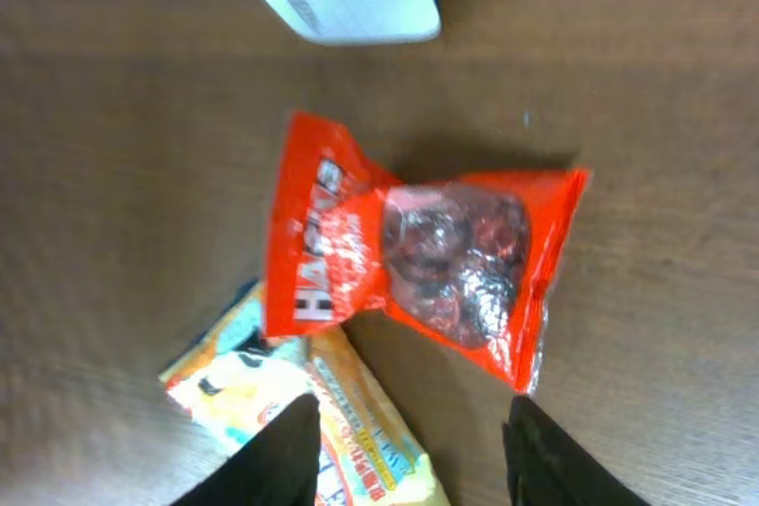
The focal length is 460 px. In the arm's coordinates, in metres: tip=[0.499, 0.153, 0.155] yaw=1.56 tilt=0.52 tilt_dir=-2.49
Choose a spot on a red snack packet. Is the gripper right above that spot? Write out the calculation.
Red snack packet: pixel (437, 253)
Where the gripper would land: (500, 321)
Offset right in the picture ≈ -0.029 m
Offset up in the picture ≈ 0.031 m
Picture right, in the arm's axes = (cos(yaw), sin(yaw)) = (cos(1.56), sin(1.56)) = (0.011, 1.000)
Picture up, in the arm's axes = (-sin(yaw), cos(yaw)) = (-1.000, 0.011)
Move = offset right * picture right + offset up * picture up = -0.029 * (0.011, 1.000) + 0.031 * (-1.000, 0.011) = (-0.031, -0.029) m
New position = tip + move = (0.499, 0.153) + (-0.031, -0.029) = (0.468, 0.124) m
Distance to move = sqrt((-0.031)^2 + (-0.029)^2) = 0.042 m
Lined up (within 0.02 m)? 0.042 >= 0.02, so no
